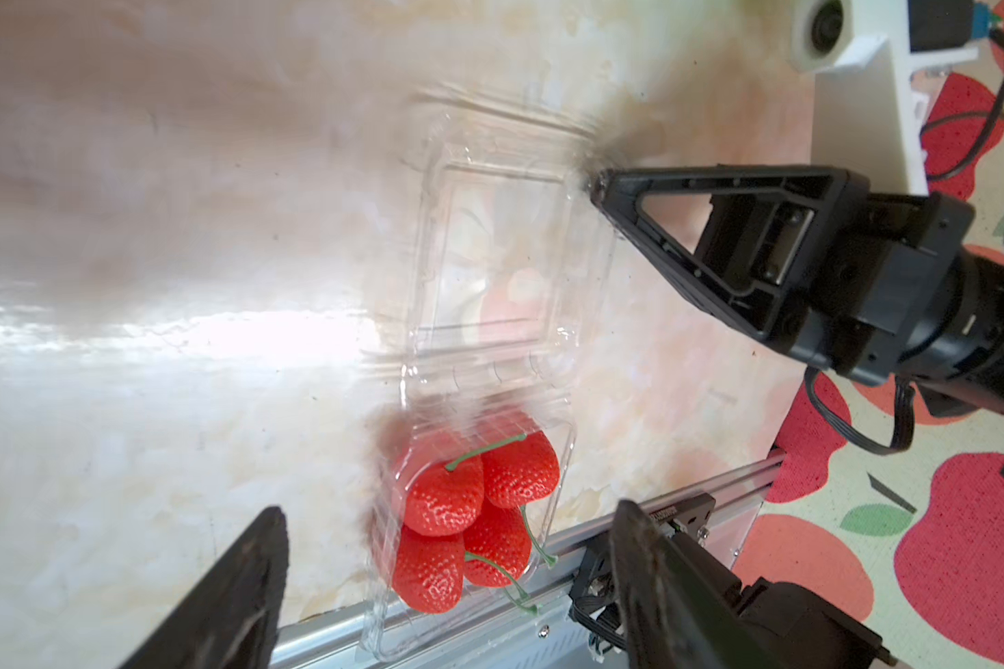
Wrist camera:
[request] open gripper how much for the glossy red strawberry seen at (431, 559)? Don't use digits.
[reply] Twenty-nine millimetres
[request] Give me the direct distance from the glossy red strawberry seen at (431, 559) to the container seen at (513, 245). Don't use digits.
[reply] One hundred twenty-six millimetres
